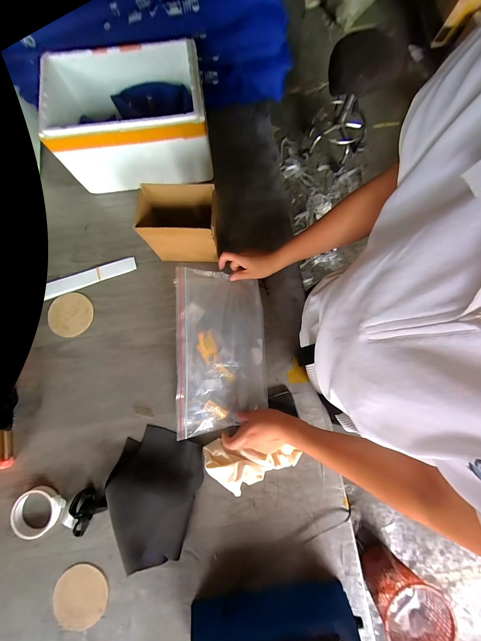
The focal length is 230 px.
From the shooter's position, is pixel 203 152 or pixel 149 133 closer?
pixel 149 133

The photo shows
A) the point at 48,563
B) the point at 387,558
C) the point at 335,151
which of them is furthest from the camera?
the point at 335,151

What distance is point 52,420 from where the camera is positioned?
501mm

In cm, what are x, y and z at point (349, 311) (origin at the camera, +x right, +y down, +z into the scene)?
(13.3, -1.1, 27.5)

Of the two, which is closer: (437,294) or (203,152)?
(437,294)

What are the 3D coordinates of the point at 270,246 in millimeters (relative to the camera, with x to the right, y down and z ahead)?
(82, -199, 607)

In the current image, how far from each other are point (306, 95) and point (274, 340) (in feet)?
5.202

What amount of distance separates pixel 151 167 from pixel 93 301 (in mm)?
343

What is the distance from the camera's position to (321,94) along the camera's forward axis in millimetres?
1317

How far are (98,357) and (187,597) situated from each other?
0.516 metres

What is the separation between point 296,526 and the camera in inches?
18.16

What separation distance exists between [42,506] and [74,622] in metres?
0.214

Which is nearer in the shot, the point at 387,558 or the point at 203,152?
the point at 203,152

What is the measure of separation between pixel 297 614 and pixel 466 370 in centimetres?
54.6

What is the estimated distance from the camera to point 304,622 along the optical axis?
0.391 m

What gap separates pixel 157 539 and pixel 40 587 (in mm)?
259

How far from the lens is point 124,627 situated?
43.1 centimetres

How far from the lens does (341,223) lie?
387mm

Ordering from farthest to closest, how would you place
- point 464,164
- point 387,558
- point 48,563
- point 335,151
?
point 335,151, point 387,558, point 48,563, point 464,164

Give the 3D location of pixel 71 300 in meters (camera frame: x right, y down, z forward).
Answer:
(-0.406, -0.049, 0.546)

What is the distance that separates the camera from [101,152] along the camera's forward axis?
1.540ft

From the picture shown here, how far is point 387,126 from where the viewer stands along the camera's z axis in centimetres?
133.4

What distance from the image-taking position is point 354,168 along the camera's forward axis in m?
1.336
